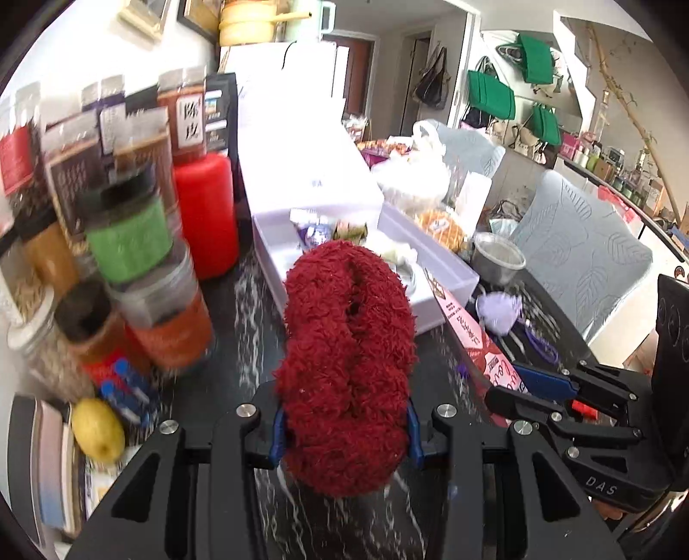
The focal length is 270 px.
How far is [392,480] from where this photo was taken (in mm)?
174

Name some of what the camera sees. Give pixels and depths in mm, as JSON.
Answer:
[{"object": "fuzzy red sock", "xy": [347, 366], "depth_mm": 83}]

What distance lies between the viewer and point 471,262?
39.9cm

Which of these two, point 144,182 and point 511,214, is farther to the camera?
point 511,214

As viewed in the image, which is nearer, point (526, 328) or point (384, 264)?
point (384, 264)

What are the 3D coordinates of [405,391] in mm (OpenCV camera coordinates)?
(21, 34, 84)

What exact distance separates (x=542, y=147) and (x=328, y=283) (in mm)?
2878

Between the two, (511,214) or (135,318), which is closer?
(135,318)

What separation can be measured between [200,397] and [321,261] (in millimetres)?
196

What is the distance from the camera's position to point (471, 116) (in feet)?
5.01

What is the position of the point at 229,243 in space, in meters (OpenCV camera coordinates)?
(-0.149, -0.063, 0.322)

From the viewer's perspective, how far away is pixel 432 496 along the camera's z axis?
0.532 ft

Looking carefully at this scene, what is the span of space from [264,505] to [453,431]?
0.17 meters

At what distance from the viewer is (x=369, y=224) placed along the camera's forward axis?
1.463 ft

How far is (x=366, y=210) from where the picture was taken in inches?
16.71

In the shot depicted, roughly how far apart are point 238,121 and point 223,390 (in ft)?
1.46

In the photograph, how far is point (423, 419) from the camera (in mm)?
75

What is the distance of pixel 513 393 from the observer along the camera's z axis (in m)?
0.12
